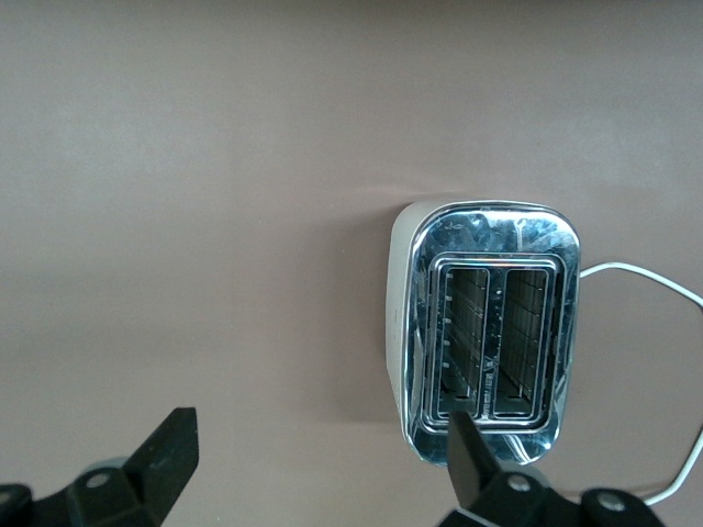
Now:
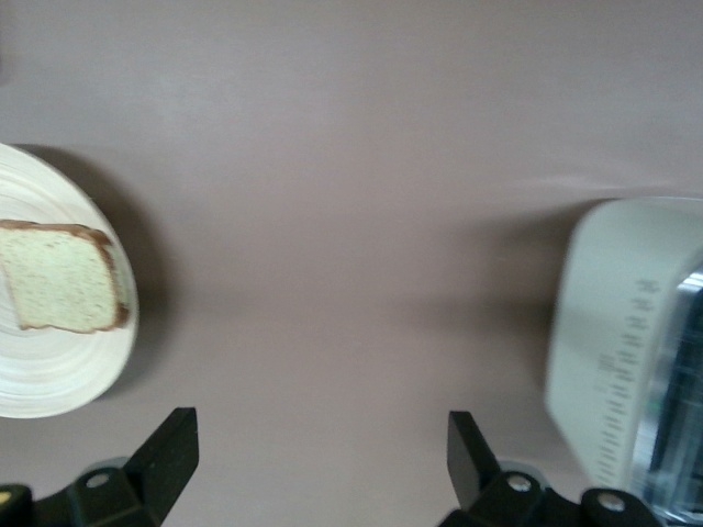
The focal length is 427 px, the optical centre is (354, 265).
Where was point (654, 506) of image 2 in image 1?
[420, 414]
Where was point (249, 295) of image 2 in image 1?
[138, 290]
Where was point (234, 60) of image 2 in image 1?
[121, 100]
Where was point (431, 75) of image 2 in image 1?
[275, 111]
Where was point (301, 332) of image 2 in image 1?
[184, 320]
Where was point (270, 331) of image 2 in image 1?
[157, 320]
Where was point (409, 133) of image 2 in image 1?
[262, 154]
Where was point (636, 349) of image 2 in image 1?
[401, 297]
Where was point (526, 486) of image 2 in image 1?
on the gripper
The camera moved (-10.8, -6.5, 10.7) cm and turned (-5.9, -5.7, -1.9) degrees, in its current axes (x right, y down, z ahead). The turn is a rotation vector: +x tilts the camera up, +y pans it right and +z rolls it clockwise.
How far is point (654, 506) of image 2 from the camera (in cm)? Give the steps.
In image 1: (420, 414)
Lens distortion: small
Without the rotation = (420, 414) rotated by (5.9, 5.7, 1.9) degrees = (457, 371)
Disparity in x = 457 - 654 = -197 px
Pixels from centre = 457 - 354 = 103 px
Depth = (focal length * move right - pixels from centre * move ahead) / disparity = (427 * (-10.8) - 103 * 10.7) / (-197) = (-4611.6 - 1102.1) / (-197) = -5713.7 / (-197) = 29.0 cm
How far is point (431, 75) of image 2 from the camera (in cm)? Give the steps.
In image 1: (275, 111)
Lens distortion: small
Without the rotation = (275, 111) rotated by (5.9, 5.7, 1.9) degrees = (322, 60)
Disparity in x = 322 - 431 = -109 px
Pixels from centre = 322 - 354 = -32 px
Depth = (focal length * move right - pixels from centre * move ahead) / disparity = (427 * (-10.8) - (-32) * 10.7) / (-109) = (-4611.6 - (-342.4)) / (-109) = -4269.2 / (-109) = 39.2 cm
